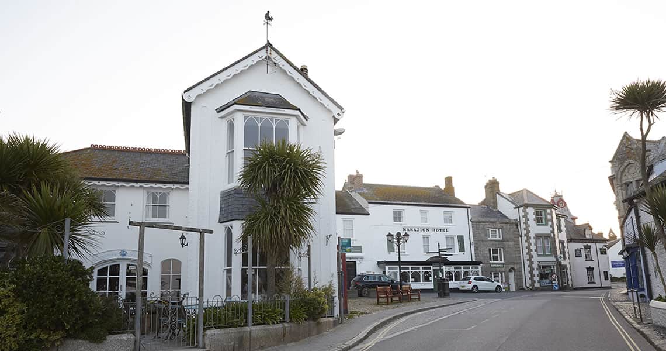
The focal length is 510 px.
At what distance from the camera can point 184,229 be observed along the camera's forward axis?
11.1m

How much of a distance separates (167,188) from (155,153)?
373cm

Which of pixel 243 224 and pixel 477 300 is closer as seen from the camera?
pixel 243 224

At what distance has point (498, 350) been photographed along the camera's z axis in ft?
36.9

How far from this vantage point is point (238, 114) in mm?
16312

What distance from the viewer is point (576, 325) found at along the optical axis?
15.5 m

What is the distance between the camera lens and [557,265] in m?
48.6

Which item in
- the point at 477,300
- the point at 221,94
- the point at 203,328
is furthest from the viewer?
the point at 477,300

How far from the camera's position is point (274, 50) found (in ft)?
59.4

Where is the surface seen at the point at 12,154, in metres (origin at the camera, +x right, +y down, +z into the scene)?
(-6.69, -0.45, 10.63)

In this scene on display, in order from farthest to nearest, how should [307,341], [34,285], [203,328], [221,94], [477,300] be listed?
[477,300] > [221,94] > [307,341] > [203,328] > [34,285]

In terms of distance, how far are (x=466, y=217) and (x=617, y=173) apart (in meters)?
16.5

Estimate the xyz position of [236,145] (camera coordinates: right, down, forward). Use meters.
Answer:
(-3.06, -0.95, 16.12)

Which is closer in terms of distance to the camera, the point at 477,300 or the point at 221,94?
the point at 221,94

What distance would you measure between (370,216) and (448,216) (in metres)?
8.05

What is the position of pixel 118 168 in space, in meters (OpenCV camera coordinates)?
(-8.50, -0.27, 20.16)

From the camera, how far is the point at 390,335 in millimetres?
14398

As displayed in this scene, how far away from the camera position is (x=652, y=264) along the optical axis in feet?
68.1

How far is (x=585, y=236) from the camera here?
194 ft

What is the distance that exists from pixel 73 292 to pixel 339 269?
30.7ft

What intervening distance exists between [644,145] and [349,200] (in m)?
31.8

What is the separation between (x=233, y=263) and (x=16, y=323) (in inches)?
265

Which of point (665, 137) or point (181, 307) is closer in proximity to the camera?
point (181, 307)
